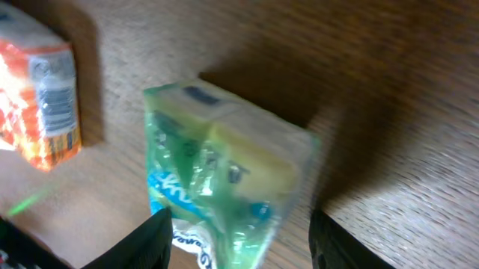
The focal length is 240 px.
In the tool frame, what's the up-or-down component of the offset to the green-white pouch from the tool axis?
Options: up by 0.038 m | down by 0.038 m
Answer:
up by 0.038 m
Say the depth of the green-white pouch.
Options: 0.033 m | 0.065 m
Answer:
0.065 m
